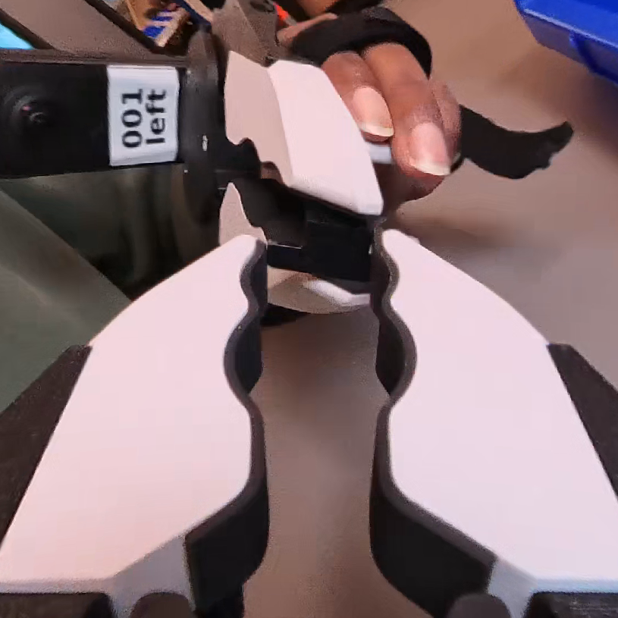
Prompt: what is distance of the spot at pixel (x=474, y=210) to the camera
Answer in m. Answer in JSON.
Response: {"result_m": 0.327}

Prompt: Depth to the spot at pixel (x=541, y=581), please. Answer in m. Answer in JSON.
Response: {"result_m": 0.064}

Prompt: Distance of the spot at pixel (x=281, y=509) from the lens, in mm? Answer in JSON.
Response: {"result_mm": 297}

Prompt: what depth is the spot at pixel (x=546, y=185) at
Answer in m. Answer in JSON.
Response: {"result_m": 0.299}

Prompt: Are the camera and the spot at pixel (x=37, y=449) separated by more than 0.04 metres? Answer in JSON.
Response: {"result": true}

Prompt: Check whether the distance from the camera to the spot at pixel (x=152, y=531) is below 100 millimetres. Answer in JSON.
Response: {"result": true}

